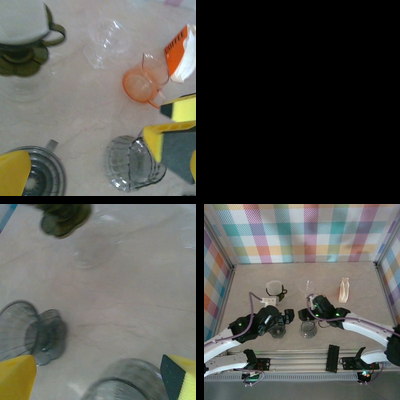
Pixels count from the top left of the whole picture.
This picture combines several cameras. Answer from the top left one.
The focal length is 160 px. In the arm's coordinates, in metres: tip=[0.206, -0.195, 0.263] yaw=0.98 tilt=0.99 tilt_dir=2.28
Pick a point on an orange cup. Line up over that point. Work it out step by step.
Orange cup: pixel (144, 81)
Spot straight below the gripper: (61, 174)
Gap right in the image ≈ 0.201 m
Gap up in the image ≈ 0.243 m
Image right, in the arm's axes = (cos(yaw), sin(yaw)) = (cos(0.98), sin(0.98)) = (0.557, 0.830)
Image up, in the arm's axes = (-sin(yaw), cos(yaw)) = (-0.830, 0.557)
Move = gap right · image right + gap up · image up = 0.201 · (0.557, 0.830) + 0.243 · (-0.830, 0.557) = (-0.090, 0.302) m
New position = tip + move = (0.206, -0.195) + (-0.090, 0.302) = (0.116, 0.107) m
Length of the move = √((-0.090)² + 0.302²) = 0.315 m
Lined up to begin with (within 0.02 m)? 0.315 ≥ 0.02, so no
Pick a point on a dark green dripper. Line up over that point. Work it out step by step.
Dark green dripper: pixel (18, 65)
Spot straight below the gripper: (61, 174)
Gap right in the image ≈ -0.096 m
Gap up in the image ≈ 0.151 m
Image right, in the arm's axes = (cos(yaw), sin(yaw)) = (cos(0.98), sin(0.98)) = (0.557, 0.830)
Image up, in the arm's axes = (-sin(yaw), cos(yaw)) = (-0.830, 0.557)
Move = gap right · image right + gap up · image up = -0.096 · (0.557, 0.830) + 0.151 · (-0.830, 0.557) = (-0.179, 0.004) m
New position = tip + move = (0.206, -0.195) + (-0.179, 0.004) = (0.027, -0.191) m
Length of the move = √((-0.179)² + 0.004²) = 0.179 m
Lined up to begin with (within 0.02 m)? 0.179 ≥ 0.02, so no
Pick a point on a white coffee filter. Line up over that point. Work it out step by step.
White coffee filter: pixel (14, 18)
Spot straight below the gripper: (61, 174)
Gap right in the image ≈ -0.098 m
Gap up in the image ≈ 0.168 m
Image right, in the arm's axes = (cos(yaw), sin(yaw)) = (cos(0.98), sin(0.98)) = (0.557, 0.830)
Image up, in the arm's axes = (-sin(yaw), cos(yaw)) = (-0.830, 0.557)
Move = gap right · image right + gap up · image up = -0.098 · (0.557, 0.830) + 0.168 · (-0.830, 0.557) = (-0.194, 0.012) m
New position = tip + move = (0.206, -0.195) + (-0.194, 0.012) = (0.012, -0.183) m
Length of the move = √((-0.194)² + 0.012²) = 0.194 m
Lined up to begin with (within 0.02 m)? 0.194 ≥ 0.02, so no
